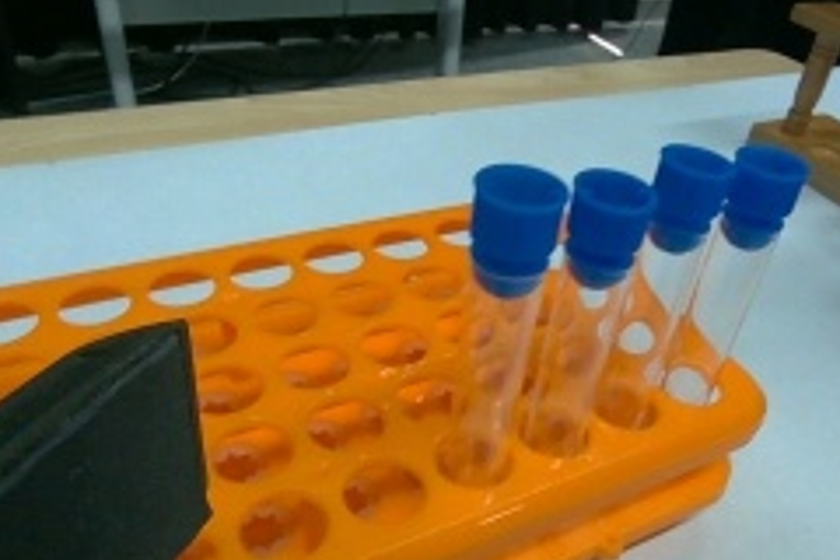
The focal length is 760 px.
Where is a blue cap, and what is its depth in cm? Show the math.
Location: (519, 190)
Edge pixels: (509, 296), (523, 164)
Size in the image = sqrt((523 - 509)^2 + (296 - 164)^2) = 133 px
Physical size ≈ 2.3 cm
Distance = focal length * physical size / size in the image = 760 * 2.3 / 133 = 13.1 cm
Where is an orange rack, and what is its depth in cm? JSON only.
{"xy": [355, 554], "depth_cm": 15.3}
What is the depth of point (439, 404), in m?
0.199
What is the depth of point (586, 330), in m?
0.162
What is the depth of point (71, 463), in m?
0.064
